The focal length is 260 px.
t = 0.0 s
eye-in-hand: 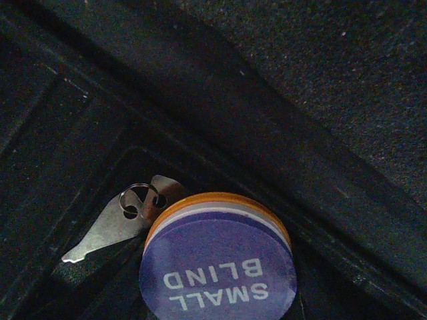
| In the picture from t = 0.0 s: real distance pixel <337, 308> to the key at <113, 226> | 7.7 cm |
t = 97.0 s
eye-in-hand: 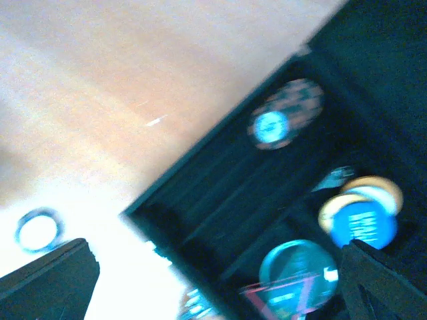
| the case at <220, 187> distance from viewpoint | 24.0 cm |
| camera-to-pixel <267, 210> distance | 24.1 cm |
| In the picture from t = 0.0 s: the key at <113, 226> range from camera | 9.6 cm |
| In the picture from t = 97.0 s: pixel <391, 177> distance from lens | 24.3 cm |
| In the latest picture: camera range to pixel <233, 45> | 25.3 cm |
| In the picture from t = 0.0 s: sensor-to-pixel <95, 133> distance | 9.0 cm |
